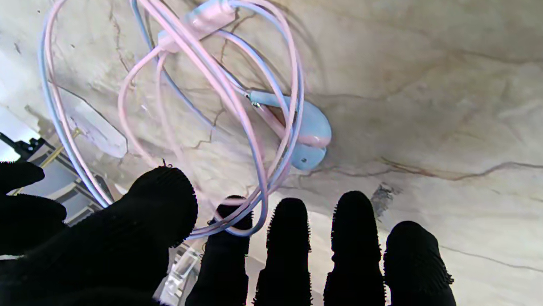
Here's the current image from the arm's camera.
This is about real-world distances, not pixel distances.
Measured point to point, pixel 269,135 and pixel 397,249 are 8.0cm apart.
distance from pixel 490,105 to pixel 470,39 is roughly 2.0cm
As far as I can tell, pixel 470,39 is 7.4cm from the camera.
In the real scene, pixel 500,135 and pixel 56,31 are separated by 23.8cm, point to point.
